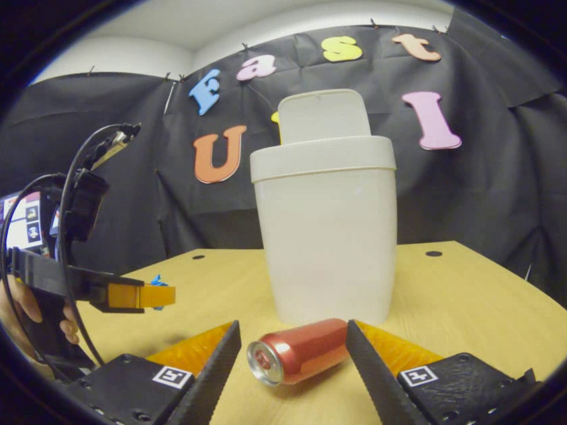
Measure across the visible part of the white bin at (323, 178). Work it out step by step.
Physical span ≈ 17.9 cm
Edge pixels: (258, 209), (396, 206)
Span in pixels = sqrt((396 - 258)^2 + (209 - 206)^2) = 138 px
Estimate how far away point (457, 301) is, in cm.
27.7
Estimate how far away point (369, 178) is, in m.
0.235
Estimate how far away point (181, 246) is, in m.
1.028
